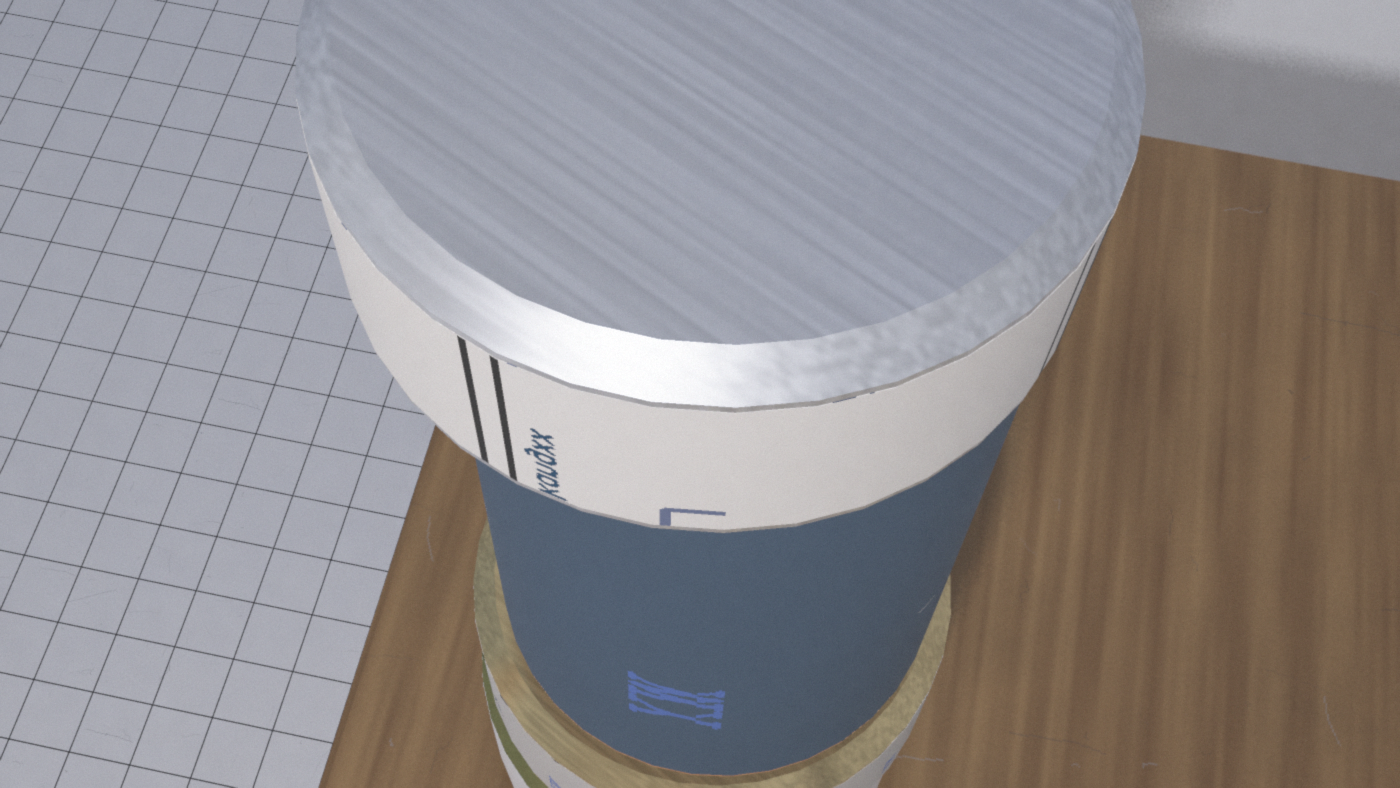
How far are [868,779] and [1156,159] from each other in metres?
0.205

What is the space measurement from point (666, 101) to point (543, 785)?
184 mm

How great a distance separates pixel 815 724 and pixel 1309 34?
0.438 meters

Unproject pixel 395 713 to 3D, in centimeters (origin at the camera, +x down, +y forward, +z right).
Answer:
(6.7, 34.8, -6.4)

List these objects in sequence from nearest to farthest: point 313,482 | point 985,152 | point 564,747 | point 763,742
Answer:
point 985,152 → point 763,742 → point 564,747 → point 313,482

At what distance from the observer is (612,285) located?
0.480 feet

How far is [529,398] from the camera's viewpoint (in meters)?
0.152

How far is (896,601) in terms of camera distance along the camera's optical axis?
0.219m

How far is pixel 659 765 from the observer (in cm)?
26.7

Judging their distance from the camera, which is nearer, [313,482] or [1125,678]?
[1125,678]

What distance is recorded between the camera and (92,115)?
128.5 cm

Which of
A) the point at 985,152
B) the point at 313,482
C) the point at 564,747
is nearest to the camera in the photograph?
the point at 985,152

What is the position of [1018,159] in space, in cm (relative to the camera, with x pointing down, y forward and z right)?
(-2.2, 15.4, 3.0)

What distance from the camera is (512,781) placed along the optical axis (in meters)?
0.331

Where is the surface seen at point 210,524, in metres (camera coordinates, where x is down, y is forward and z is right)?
(0.089, 1.121, -0.333)

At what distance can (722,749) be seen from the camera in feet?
0.836

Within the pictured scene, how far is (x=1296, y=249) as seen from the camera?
411 mm

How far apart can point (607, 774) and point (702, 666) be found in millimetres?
60

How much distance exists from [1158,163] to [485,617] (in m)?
0.229

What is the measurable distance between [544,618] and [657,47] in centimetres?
10.3

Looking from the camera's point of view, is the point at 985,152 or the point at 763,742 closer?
the point at 985,152

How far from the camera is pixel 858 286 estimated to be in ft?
0.482
